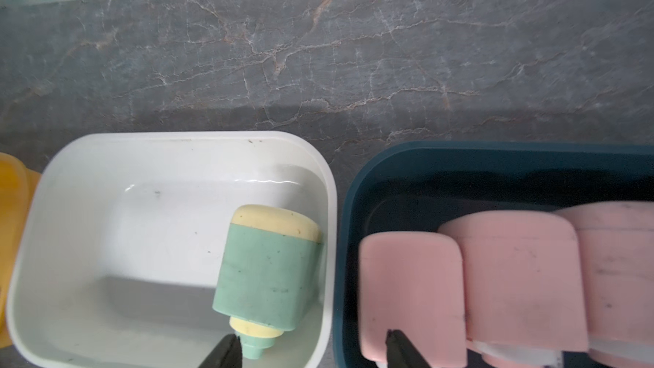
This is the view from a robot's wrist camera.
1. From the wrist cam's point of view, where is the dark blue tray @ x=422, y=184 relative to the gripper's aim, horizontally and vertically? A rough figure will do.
Right 93mm, up 15mm.
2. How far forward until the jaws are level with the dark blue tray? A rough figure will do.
136mm.
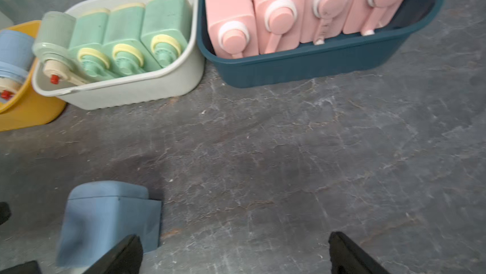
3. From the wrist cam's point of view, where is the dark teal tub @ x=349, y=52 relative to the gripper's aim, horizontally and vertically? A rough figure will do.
Right 119mm, up 76mm.
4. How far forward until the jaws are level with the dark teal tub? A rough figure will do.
152mm.
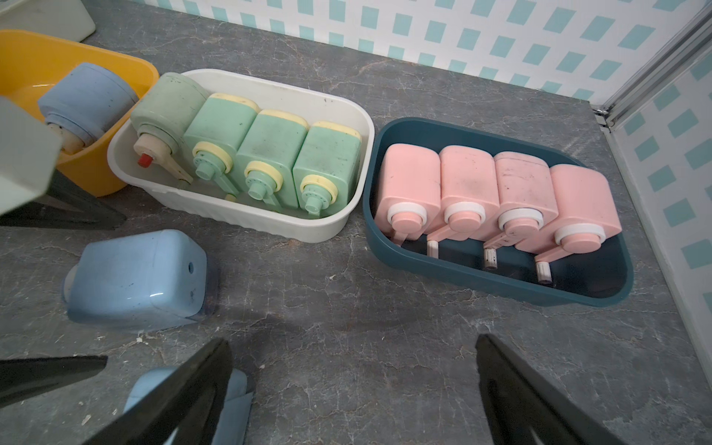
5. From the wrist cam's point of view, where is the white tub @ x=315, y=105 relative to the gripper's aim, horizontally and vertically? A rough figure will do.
Left 46mm, up 64mm.
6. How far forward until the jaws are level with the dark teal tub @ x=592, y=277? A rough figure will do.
131mm.
